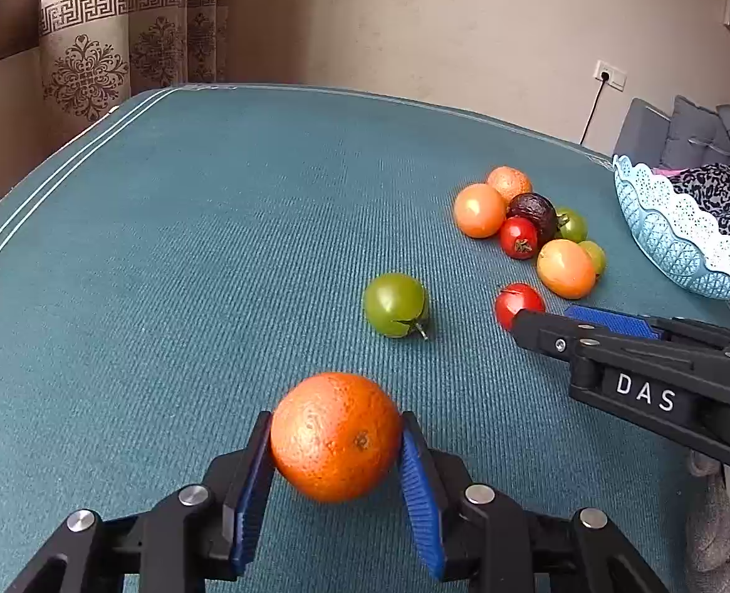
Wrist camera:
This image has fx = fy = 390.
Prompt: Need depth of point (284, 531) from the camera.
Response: 112 mm.

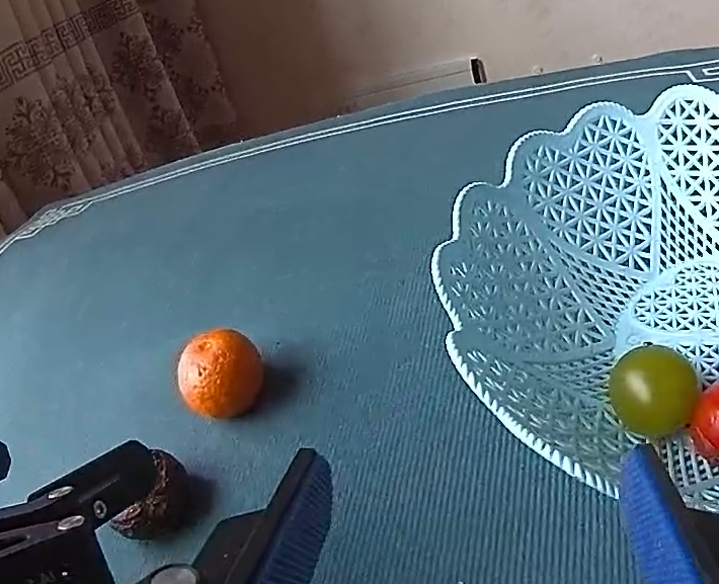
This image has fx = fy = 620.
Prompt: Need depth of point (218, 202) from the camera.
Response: 469 mm.

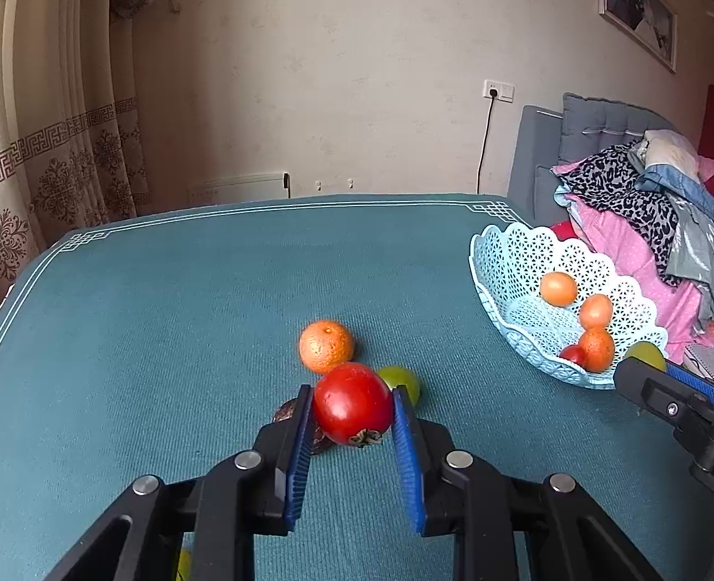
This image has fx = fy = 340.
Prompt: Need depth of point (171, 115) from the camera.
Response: 1068 mm.

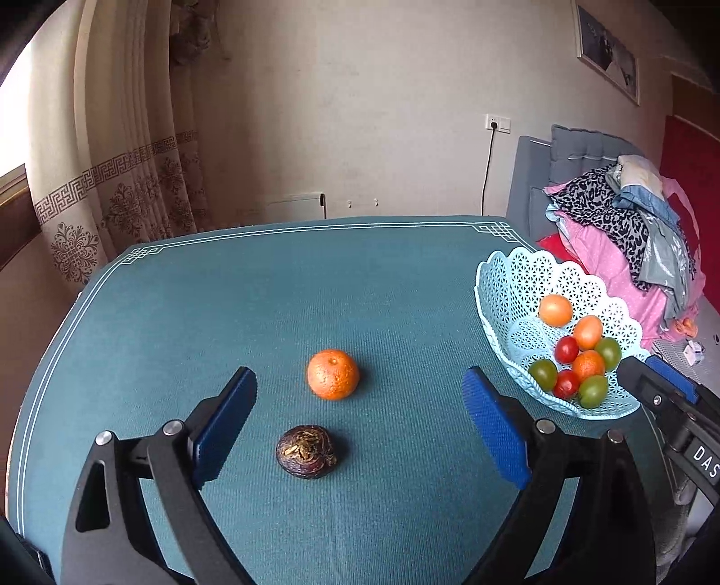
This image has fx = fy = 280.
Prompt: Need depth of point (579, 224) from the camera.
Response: 1017 mm.

